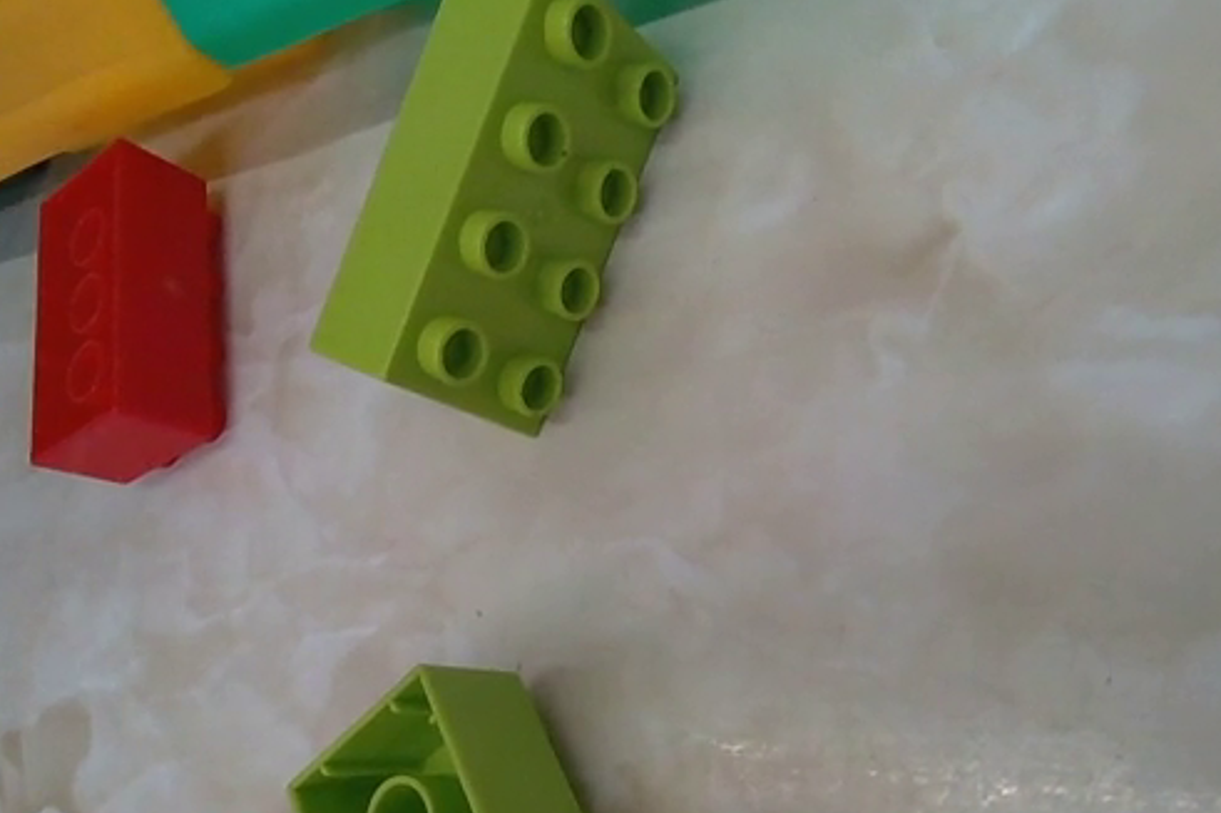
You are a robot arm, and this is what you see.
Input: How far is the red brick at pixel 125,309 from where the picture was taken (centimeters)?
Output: About 19 centimeters.
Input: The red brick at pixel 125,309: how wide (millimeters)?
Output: My estimate is 39 millimeters.
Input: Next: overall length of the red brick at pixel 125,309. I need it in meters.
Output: 0.07 meters.
